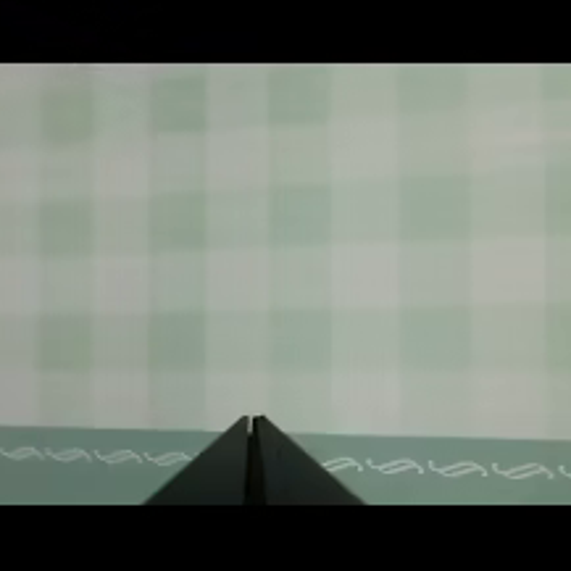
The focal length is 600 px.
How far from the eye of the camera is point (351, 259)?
1.258 ft

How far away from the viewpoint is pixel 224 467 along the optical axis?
148 millimetres

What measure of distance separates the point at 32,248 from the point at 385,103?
0.26m

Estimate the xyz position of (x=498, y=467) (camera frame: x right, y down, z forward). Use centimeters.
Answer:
(12.6, 10.8, 36.3)

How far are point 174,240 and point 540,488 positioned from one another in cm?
27.1

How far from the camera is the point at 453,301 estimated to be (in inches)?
14.67

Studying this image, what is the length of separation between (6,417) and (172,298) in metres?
0.15

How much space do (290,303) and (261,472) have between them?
229 mm

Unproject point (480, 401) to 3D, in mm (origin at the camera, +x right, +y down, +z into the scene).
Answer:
(116, 70, 367)

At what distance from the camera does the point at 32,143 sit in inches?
16.69

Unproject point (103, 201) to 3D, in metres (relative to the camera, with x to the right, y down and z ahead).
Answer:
(-0.125, -0.058, 0.412)

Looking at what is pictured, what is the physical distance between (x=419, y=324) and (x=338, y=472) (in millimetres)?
105

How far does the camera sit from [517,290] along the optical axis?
367mm

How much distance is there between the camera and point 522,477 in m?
0.36

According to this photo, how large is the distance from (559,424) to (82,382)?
0.30 m

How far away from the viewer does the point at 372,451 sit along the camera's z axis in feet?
1.23

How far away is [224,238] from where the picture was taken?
396 mm

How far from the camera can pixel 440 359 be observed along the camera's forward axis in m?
0.37
